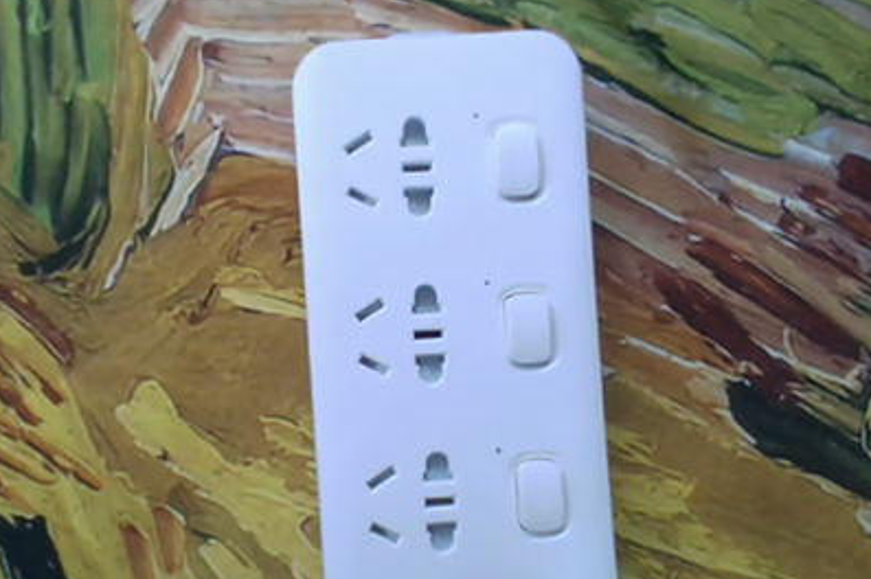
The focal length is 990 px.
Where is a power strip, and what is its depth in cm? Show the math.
Pixel: (437, 115)
Opposite edges: (309, 355), (596, 335)
Size in pixels = √((596 - 309)² + (355 - 335)²) = 288 px
Actual size ≈ 7.2 cm
Depth = focal length × actual size / size in pixels = 990 × 7.2 / 288 = 24.8 cm
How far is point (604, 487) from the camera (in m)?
0.248
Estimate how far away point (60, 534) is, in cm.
26.9
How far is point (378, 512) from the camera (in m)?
0.246
